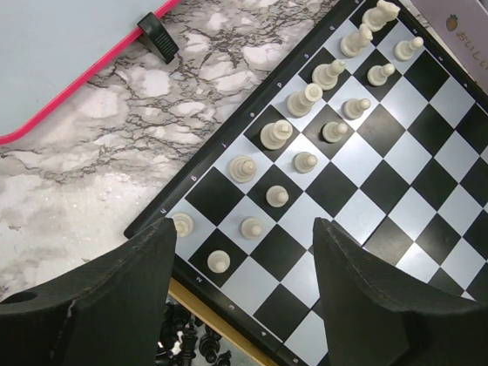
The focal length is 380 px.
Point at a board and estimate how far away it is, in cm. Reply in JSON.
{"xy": [436, 185], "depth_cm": 31.0}
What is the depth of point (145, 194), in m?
0.282
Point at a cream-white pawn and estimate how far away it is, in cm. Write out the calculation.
Pixel: (405, 48)
Opposite edges: (397, 57), (418, 37)
Span in the image = sqrt((418 - 397)**2 + (57 - 37)**2) = 29 px
True span ~ 2.2 cm
Distance from the camera = focal length * true span / span in the image = 380 * 2.2 / 29 = 28.8 cm
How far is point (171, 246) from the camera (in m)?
0.139
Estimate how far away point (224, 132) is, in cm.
28.0
